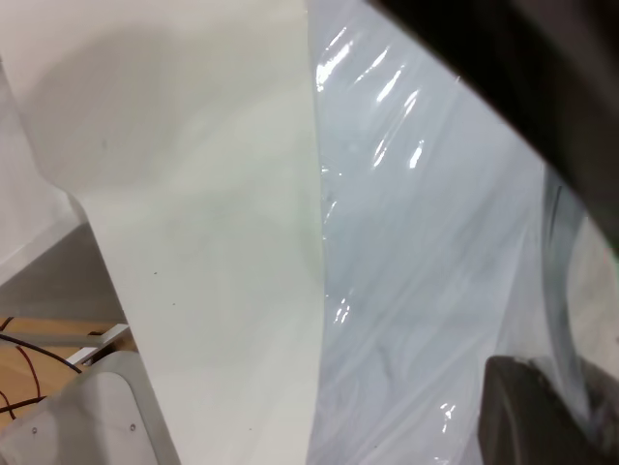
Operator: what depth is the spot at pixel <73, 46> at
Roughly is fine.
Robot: 0.45 m
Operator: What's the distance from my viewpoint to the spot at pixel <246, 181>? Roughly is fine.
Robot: 0.37 m
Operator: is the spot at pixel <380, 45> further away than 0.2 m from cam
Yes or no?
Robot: yes
